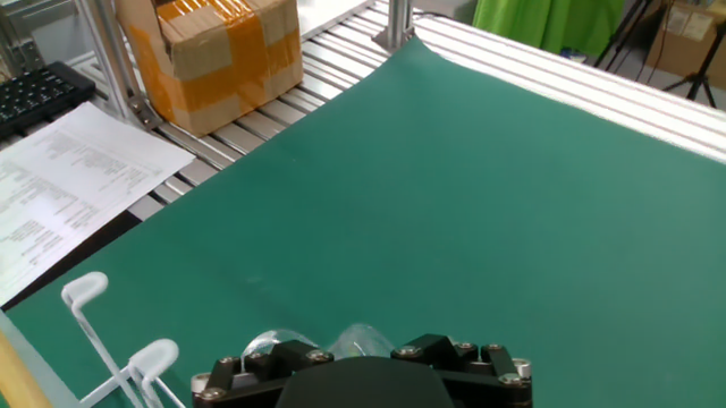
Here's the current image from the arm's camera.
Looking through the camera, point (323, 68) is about 817 millimetres away.
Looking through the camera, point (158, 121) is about 710 millimetres away.
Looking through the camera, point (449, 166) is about 652 millimetres away.
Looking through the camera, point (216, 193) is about 614 millimetres away.
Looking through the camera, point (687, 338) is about 486 millimetres away.
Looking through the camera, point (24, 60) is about 1233 millimetres away.
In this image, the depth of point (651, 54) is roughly 2431 millimetres.
